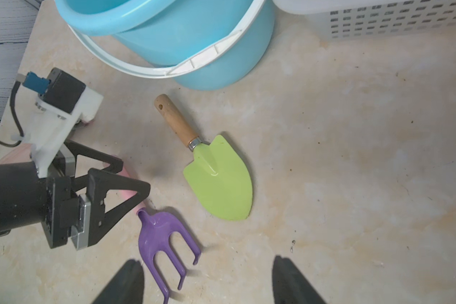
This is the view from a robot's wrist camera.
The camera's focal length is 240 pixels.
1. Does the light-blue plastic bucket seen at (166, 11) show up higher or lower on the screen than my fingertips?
higher
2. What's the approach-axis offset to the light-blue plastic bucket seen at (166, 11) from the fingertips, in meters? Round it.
0.13 meters
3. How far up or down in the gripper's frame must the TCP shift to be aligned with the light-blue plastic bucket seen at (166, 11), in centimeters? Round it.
up by 8 centimeters
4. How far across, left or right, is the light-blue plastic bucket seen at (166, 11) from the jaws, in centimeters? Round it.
left by 3 centimeters
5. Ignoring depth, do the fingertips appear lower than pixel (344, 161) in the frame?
yes
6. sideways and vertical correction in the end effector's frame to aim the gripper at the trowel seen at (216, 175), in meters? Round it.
right by 0.01 meters; down by 0.09 meters
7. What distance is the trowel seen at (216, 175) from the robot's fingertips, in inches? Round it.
8 inches
